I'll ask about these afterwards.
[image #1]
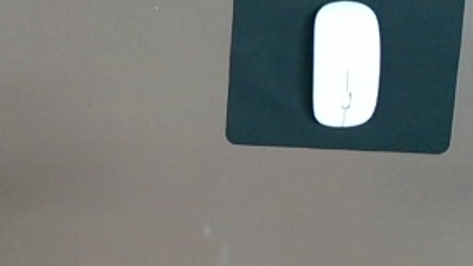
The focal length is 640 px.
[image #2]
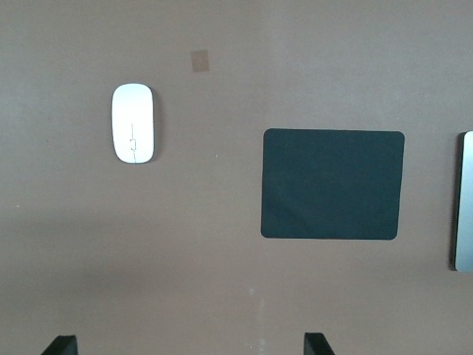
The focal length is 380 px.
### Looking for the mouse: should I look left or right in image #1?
Right

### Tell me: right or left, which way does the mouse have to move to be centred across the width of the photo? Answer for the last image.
Right

